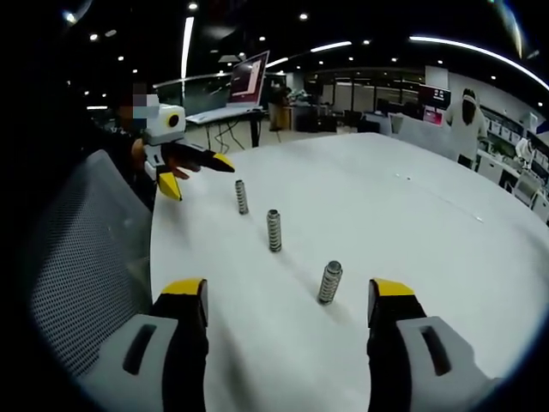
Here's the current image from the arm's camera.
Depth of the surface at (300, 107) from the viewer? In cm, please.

431.4

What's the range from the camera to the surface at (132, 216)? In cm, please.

26.0

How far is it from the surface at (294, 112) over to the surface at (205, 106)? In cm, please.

253.2

